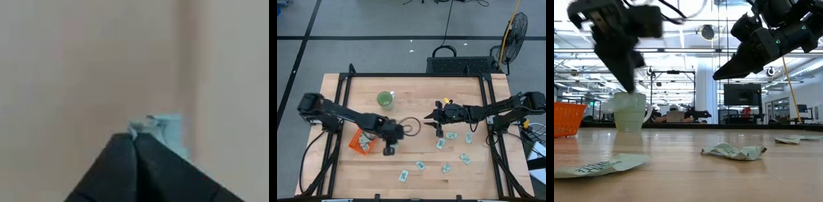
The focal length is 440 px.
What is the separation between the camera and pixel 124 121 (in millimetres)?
183

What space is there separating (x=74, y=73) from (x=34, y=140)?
0.103 feet

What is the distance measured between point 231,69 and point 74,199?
0.133 meters

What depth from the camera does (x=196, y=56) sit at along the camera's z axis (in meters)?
0.188

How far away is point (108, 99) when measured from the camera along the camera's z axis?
0.593 feet

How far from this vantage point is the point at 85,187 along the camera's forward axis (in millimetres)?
77

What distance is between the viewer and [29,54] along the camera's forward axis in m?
0.173

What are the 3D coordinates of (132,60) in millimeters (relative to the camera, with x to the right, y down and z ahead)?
(-1, -17, 182)

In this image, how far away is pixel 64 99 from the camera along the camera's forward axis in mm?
177

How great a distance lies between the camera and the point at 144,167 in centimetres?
8.7

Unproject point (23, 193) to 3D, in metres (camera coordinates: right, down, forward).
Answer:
(-0.045, 0.037, 0.175)

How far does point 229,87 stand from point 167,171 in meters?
0.114

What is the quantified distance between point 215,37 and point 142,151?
0.107m

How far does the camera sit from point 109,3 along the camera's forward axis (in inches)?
7.06

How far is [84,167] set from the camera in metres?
0.180

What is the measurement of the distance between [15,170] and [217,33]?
10.1cm

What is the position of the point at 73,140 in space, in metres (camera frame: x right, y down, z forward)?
(-0.025, 0.016, 0.178)
